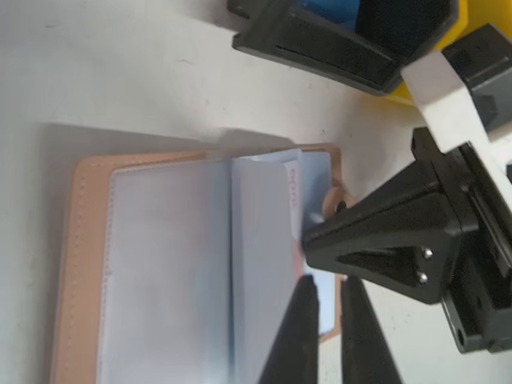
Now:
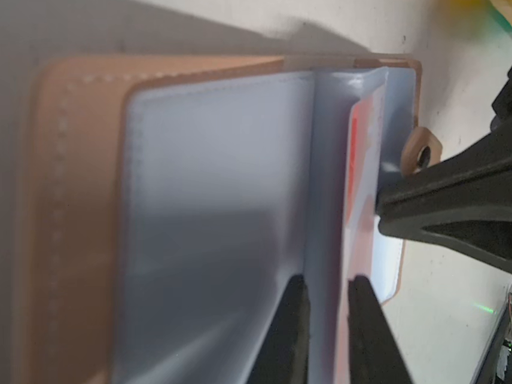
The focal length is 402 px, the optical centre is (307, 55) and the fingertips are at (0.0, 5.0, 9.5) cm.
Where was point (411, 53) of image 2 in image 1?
[332, 141]
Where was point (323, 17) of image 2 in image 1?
[246, 125]
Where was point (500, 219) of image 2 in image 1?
[382, 247]
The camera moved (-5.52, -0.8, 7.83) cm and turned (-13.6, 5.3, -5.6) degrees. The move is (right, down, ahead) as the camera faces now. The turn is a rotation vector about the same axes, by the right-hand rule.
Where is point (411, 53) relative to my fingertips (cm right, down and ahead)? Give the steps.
Match in image 1: (332, 141)
Lens distortion: small
Corrected for the turn = (332, 141) rotated by (13.6, -5.3, 5.6) degrees = (291, 45)
Disparity in x = 291 - 411 = -120 px
Pixels from centre = 291 - 307 = -16 px
Depth = (focal length * move right - pixels from centre * move ahead) / disparity = (402 * (-5.52) - (-16) * 7.83) / (-120) = (-2219.04 - (-125.28)) / (-120) = -2093.76 / (-120) = 17.4 cm
Right of the camera = (x - centre x) * depth / focal length = (411 - 307) * 17.4 / 402 = 4.5 cm
Down from the camera = (y - centre y) * depth / focal length = (53 - 55) * 17.4 / 402 = -0.1 cm
Offset = (right, down, depth) - fingertips = (4.5, -0.1, 17.4) - (0.0, 5.0, 9.5) = (4.5, -5.1, 7.9) cm
Would the fingertips close on that exact spot? no
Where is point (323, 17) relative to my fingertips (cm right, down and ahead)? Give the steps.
Match in image 1: (246, 125)
Lens distortion: small
Corrected for the turn = (246, 125) rotated by (13.6, -5.3, 5.6) degrees = (206, 21)
Disparity in x = 206 - 323 = -117 px
Pixels from centre = 206 - 307 = -101 px
Depth = (focal length * move right - pixels from centre * move ahead) / disparity = (402 * (-5.52) - (-101) * 7.83) / (-117) = (-2219.04 - (-790.83)) / (-117) = -1428.21 / (-117) = 12.2 cm
Right of the camera = (x - centre x) * depth / focal length = (323 - 307) * 12.2 / 402 = 0.5 cm
Down from the camera = (y - centre y) * depth / focal length = (17 - 55) * 12.2 / 402 = -1.2 cm
Offset = (right, down, depth) - fingertips = (0.5, -1.2, 12.2) - (0.0, 5.0, 9.5) = (0.5, -6.2, 2.7) cm
Would the fingertips close on that exact spot? no
